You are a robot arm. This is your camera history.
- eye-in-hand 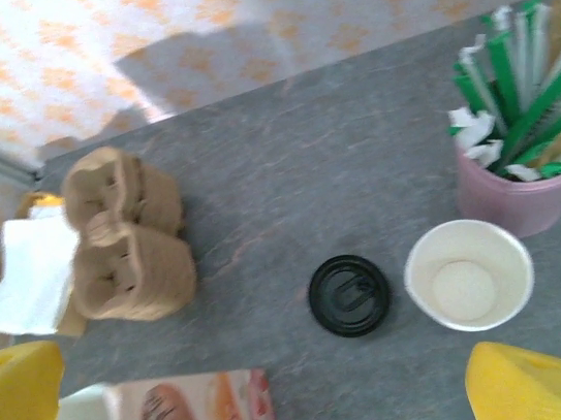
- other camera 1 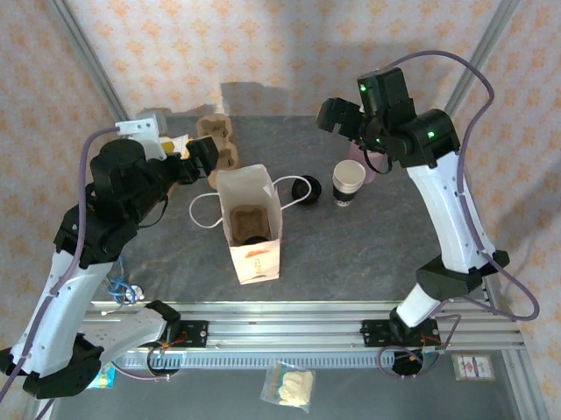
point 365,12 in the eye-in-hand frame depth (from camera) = 542 mm
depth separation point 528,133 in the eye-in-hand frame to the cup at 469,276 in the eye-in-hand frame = 77 mm
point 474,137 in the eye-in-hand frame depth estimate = 303 mm
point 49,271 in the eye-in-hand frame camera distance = 642 mm
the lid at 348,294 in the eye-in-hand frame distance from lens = 464 mm
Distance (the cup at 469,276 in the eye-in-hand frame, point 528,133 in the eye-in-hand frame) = 151 mm
